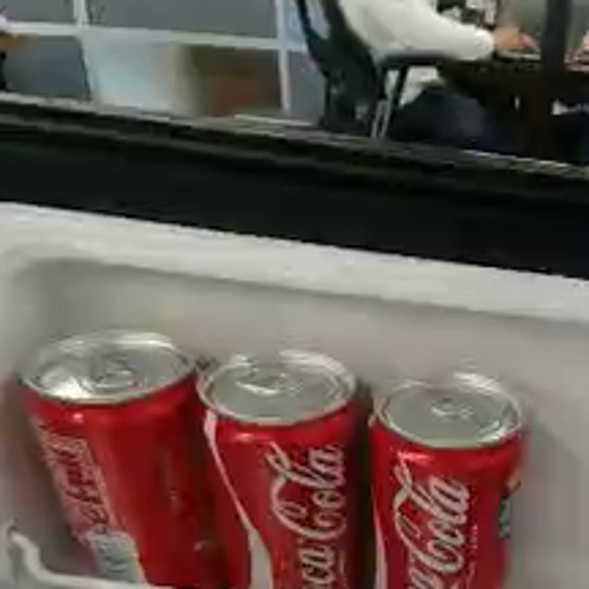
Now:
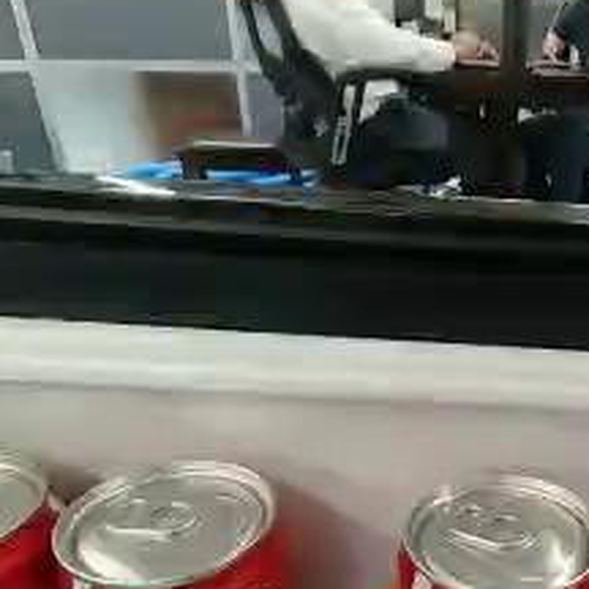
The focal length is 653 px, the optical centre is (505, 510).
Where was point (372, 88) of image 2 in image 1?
[414, 73]
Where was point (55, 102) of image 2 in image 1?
[103, 68]
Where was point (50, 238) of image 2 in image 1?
[218, 166]
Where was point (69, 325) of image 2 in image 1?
[222, 234]
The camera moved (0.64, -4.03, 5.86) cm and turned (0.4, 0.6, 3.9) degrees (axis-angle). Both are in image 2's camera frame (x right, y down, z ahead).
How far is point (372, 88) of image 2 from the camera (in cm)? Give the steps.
Match in image 1: (414, 73)
Lens distortion: small
With the camera's turn undone = (414, 73) rotated by (-0.4, -0.6, -3.9) degrees = (378, 86)
Parallax in x = 378 - 372 = 6 px, too small to triangulate
Depth by eye ≈ 192.6 cm
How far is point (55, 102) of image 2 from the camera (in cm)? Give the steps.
Match in image 1: (103, 68)
Lens distortion: too large to triangulate
Depth by eye ≈ 268.5 cm
